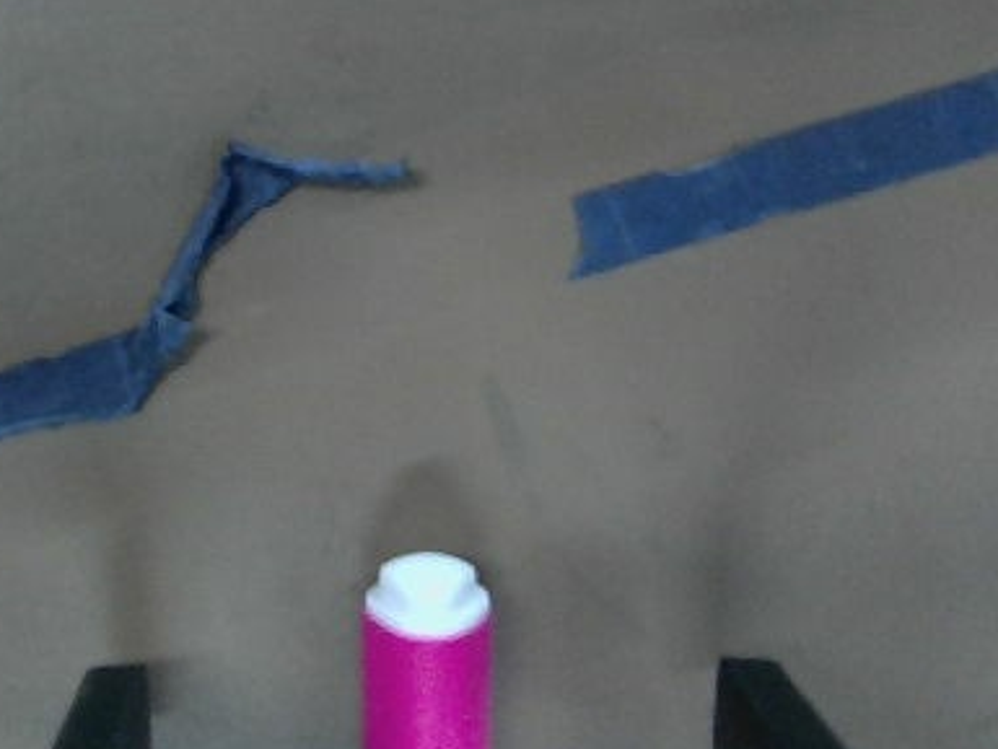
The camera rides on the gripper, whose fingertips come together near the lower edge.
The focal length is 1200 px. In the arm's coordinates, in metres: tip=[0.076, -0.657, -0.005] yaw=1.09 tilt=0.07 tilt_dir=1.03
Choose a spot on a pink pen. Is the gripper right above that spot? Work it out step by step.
Pink pen: pixel (426, 745)
Where the gripper would land: (430, 722)
Offset right in the image ≈ -0.002 m
Offset up in the image ≈ 0.004 m
Image right, in the arm's axes = (cos(yaw), sin(yaw)) = (cos(1.09), sin(1.09)) = (0.462, 0.887)
Image up, in the arm's axes = (-sin(yaw), cos(yaw)) = (-0.887, 0.462)
Move = offset right * image right + offset up * image up = -0.002 * (0.462, 0.887) + 0.004 * (-0.887, 0.462) = (-0.004, 0.000) m
Target = tip + move = (0.076, -0.657) + (-0.004, 0.000) = (0.072, -0.657) m
Length of the move = sqrt((-0.004)^2 + 0.000^2) = 0.004 m
Lined up (within 0.02 m)? 0.004 < 0.02, so yes
